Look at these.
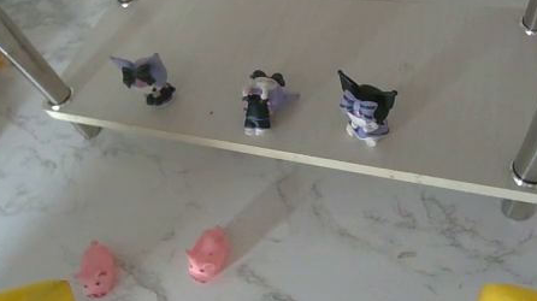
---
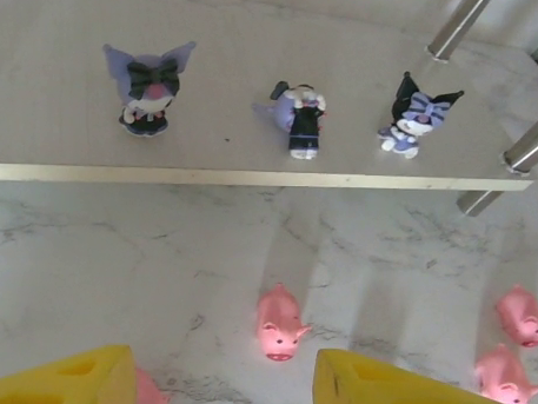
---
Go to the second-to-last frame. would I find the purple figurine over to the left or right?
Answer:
left
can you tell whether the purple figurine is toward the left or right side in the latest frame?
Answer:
right
